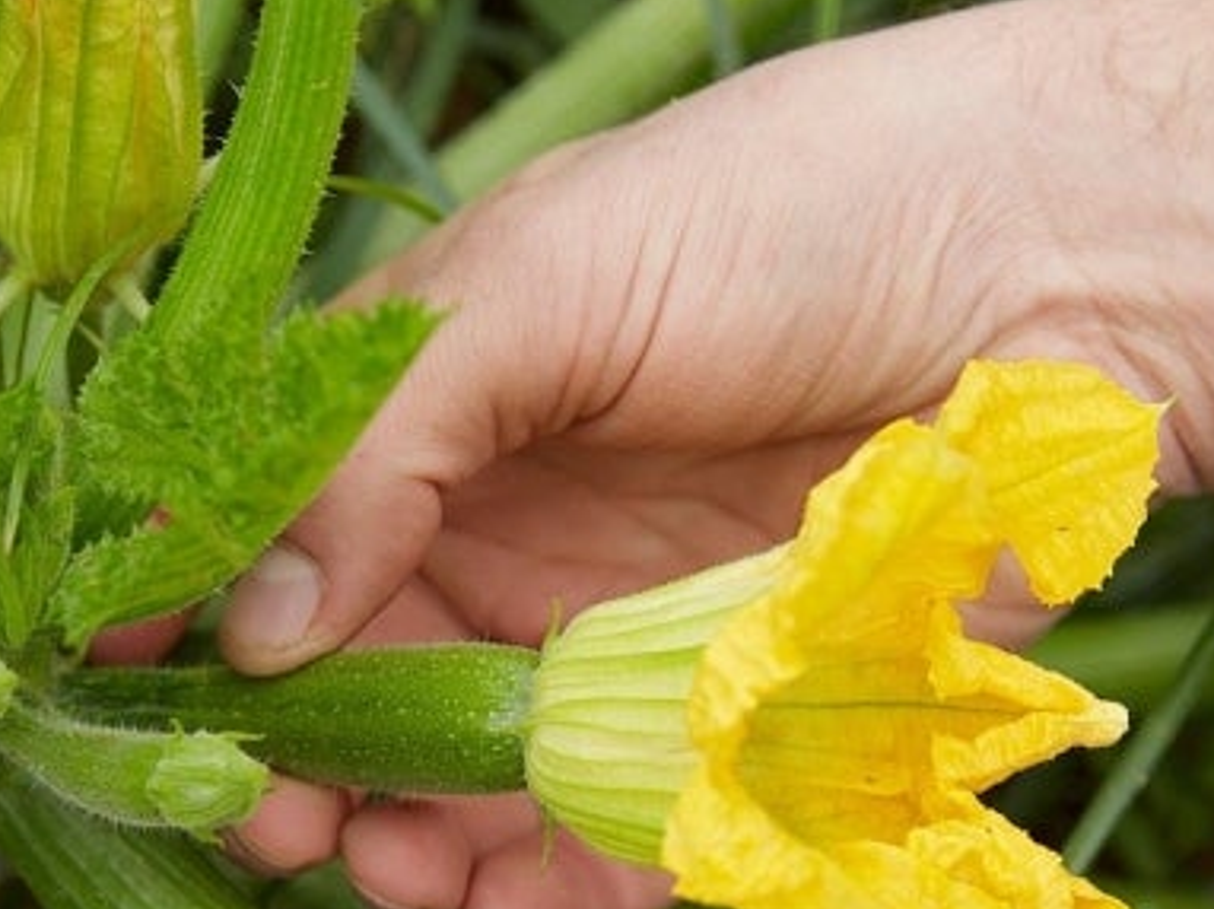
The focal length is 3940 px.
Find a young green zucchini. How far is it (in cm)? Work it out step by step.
Pixel: (344, 713)
Edges: (58, 694), (522, 726)
Span in pixels = √((522 - 58)² + (726 - 694)²) = 465 px
Actual span ≈ 8.2 cm
Distance from the camera = focal length × actual span / span in pixels = 3940 × 8.2 / 465 = 69.5 cm
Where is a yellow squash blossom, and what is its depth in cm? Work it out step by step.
Pixel: (872, 700)
Edges: (732, 904), (1101, 376)
Span in pixels = √((1101 - 732)² + (904 - 376)²) = 644 px
Actual span ≈ 10.4 cm
Distance from the camera = focal length × actual span / span in pixels = 3940 × 10.4 / 644 = 63.6 cm
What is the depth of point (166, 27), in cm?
67.5
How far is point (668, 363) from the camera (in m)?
0.77
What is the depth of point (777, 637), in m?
0.60
